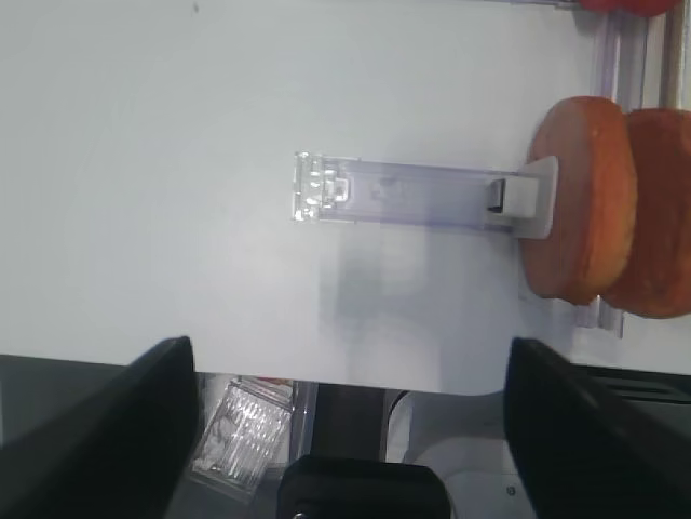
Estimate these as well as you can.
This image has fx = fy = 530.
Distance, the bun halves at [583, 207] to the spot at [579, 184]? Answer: 0.01 m
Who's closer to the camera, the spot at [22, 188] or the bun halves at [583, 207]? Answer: the bun halves at [583, 207]
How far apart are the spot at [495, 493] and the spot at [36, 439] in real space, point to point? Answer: 0.55 m
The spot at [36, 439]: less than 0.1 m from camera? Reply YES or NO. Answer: YES
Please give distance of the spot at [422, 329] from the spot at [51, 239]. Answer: 0.22 m
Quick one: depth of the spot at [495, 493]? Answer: 0.53 m
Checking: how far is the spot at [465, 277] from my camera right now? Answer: 0.30 m
